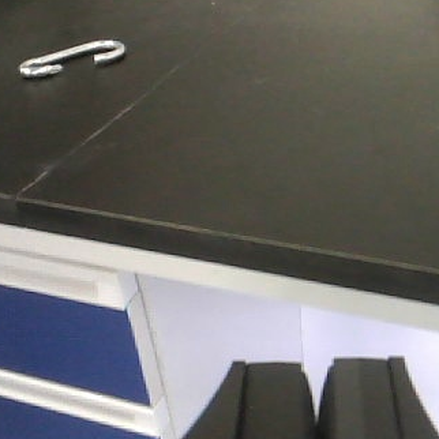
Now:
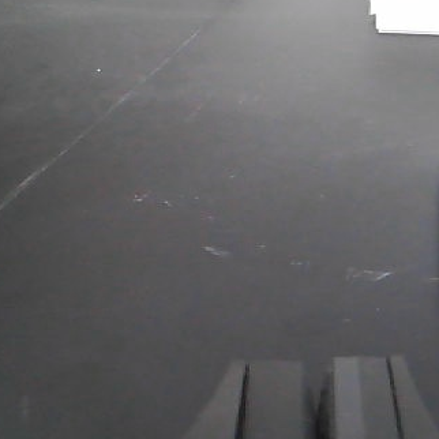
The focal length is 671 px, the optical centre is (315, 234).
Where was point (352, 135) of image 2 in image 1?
[418, 47]
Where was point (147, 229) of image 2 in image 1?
[266, 98]
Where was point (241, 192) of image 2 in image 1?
[334, 80]
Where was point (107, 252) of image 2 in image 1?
[239, 110]
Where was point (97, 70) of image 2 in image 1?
[211, 3]
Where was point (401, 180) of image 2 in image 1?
out of view
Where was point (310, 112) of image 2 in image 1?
[384, 32]
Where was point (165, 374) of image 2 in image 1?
[290, 172]
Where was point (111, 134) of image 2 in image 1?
[229, 43]
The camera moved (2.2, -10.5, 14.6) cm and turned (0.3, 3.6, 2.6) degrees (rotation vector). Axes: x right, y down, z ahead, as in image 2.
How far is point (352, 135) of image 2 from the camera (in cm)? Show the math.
Same point in image 1: (418, 47)
Lens distortion: small
Without the rotation = (418, 47) rotated by (-0.3, -3.6, -2.6) degrees = (367, 49)
Disparity in y = 49 - 135 = -86 px
Pixels from centre = 49 - 234 = -185 px
Depth = (focal length × move down - pixels from centre × move ahead) / disparity = (671 × (-10.5) - (-185) × 14.6) / (-86) = (-7045.5 - (-2701)) / (-86) = -4344.5 / (-86) = 50.5 cm
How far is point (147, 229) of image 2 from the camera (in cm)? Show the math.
Same point in image 1: (266, 98)
Lens distortion: small
Without the rotation = (266, 98) rotated by (-0.3, -3.6, -2.6) degrees = (217, 104)
Disparity in y = 104 - 229 = -125 px
Pixels from centre = 104 - 234 = -130 px
Depth = (focal length × move down - pixels from centre × move ahead) / disparity = (671 × (-10.5) - (-130) × 14.6) / (-125) = (-7045.5 - (-1898)) / (-125) = -5147.5 / (-125) = 41.2 cm
